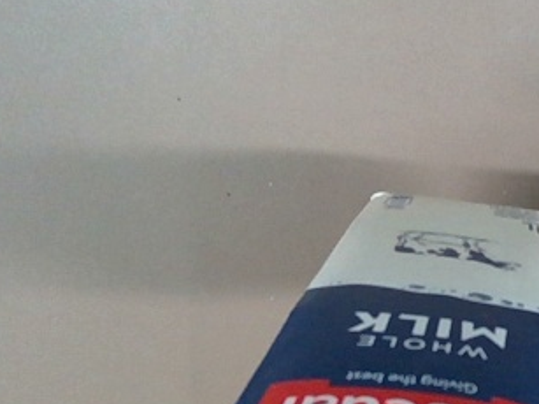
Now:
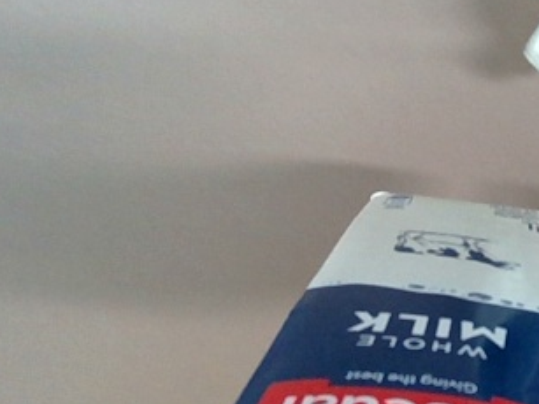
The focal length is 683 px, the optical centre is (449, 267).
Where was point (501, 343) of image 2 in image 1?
moved
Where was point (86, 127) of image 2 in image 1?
hidden
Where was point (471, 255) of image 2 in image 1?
moved
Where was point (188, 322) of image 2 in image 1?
out of view
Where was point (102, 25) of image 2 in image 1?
hidden
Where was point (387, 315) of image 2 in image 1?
moved
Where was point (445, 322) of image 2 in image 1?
moved
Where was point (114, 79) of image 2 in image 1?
hidden
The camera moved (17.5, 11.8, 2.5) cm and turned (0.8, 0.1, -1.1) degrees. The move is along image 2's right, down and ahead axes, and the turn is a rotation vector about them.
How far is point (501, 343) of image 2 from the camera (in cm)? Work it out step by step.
In image 1: it moved, so can't triangulate
Depth: about 14.0 cm
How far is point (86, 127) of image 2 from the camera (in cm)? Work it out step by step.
In image 1: hidden, so can't triangulate
Depth: about 39.9 cm
